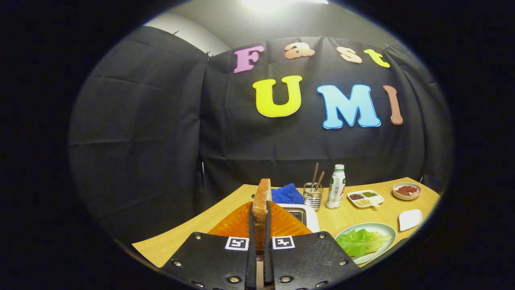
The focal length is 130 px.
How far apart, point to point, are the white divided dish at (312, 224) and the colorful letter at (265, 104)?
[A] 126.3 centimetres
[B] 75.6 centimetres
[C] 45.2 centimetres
[B] 75.6 centimetres
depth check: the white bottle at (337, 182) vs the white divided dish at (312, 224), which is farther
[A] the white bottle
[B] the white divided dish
[A] the white bottle
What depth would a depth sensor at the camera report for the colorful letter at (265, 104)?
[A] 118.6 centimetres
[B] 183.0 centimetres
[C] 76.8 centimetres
[C] 76.8 centimetres
